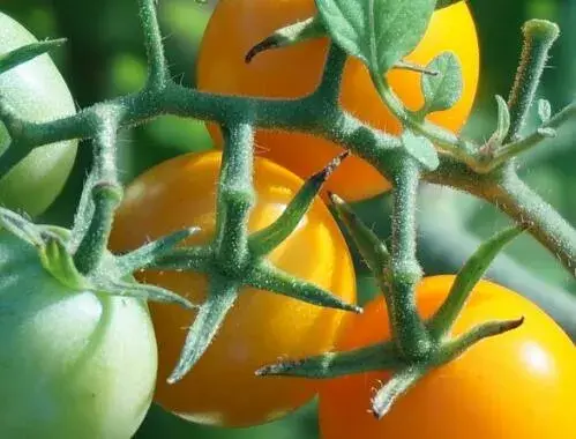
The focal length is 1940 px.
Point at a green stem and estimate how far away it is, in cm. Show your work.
Pixel: (405, 266)
Edge pixels: (405, 162), (408, 356)
Apparent span = sqrt((408 - 405)**2 + (356 - 162)**2) = 194 px
Real span ~ 2.0 cm
Distance from the camera = focal length * real span / apparent span = 1940 * 2.0 / 194 = 20.0 cm
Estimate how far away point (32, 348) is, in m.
0.18
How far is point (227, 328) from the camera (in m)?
0.21
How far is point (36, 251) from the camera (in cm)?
18.3
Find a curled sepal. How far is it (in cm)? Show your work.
Pixel: (337, 363)
Edge pixels: (255, 372), (398, 356)
Apparent span = sqrt((398 - 255)**2 + (372 - 356)**2) = 144 px
Real span ~ 1.5 cm
Distance from the camera = focal length * real span / apparent span = 1940 * 1.5 / 144 = 20.2 cm
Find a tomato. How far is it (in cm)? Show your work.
Pixel: (252, 309)
Edge pixels: (199, 154), (270, 419)
Apparent span = sqrt((270 - 199)**2 + (419 - 154)**2) = 274 px
Real span ~ 3.0 cm
Distance from the camera = focal length * real span / apparent span = 1940 * 3.0 / 274 = 21.2 cm
